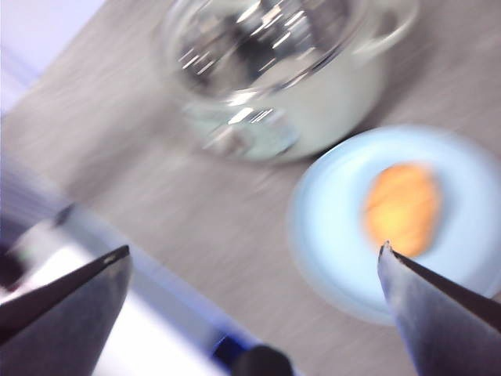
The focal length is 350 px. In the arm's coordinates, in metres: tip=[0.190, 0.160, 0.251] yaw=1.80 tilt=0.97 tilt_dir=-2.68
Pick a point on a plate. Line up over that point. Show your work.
Plate: pixel (334, 252)
Going straight down, the gripper lands at: (334, 347)
Offset right in the image ≈ 0.011 m
Offset up in the image ≈ 0.088 m
Image right, in the arm's axes = (cos(yaw), sin(yaw)) = (cos(1.80), sin(1.80)) = (-0.227, 0.974)
Image up, in the arm's axes = (-sin(yaw), cos(yaw)) = (-0.974, -0.227)
Move = offset right × image right + offset up × image up = 0.011 × (-0.227, 0.974) + 0.088 × (-0.974, -0.227) = (-0.088, -0.009) m
New position = tip + move = (0.190, 0.160) + (-0.088, -0.009) = (0.102, 0.151) m
Length of the move = √((-0.088)² + (-0.009)²) = 0.088 m
Lined up before the move (within 0.02 m)? 0.088 ≥ 0.02, so no
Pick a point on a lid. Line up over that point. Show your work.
Lid: pixel (223, 47)
Going straight down, the gripper lands at: (334, 347)
Offset right in the image ≈ -0.101 m
Offset up in the image ≈ 0.365 m
Image right, in the arm's axes = (cos(yaw), sin(yaw)) = (cos(1.80), sin(1.80)) = (-0.227, 0.974)
Image up, in the arm's axes = (-sin(yaw), cos(yaw)) = (-0.974, -0.227)
Move = offset right × image right + offset up × image up = -0.101 × (-0.227, 0.974) + 0.365 × (-0.974, -0.227) = (-0.333, -0.181) m
New position = tip + move = (0.190, 0.160) + (-0.333, -0.181) = (-0.143, -0.021) m
Length of the move = √((-0.333)² + (-0.181)²) = 0.379 m
Lined up before the move (within 0.02 m)? 0.379 ≥ 0.02, so no
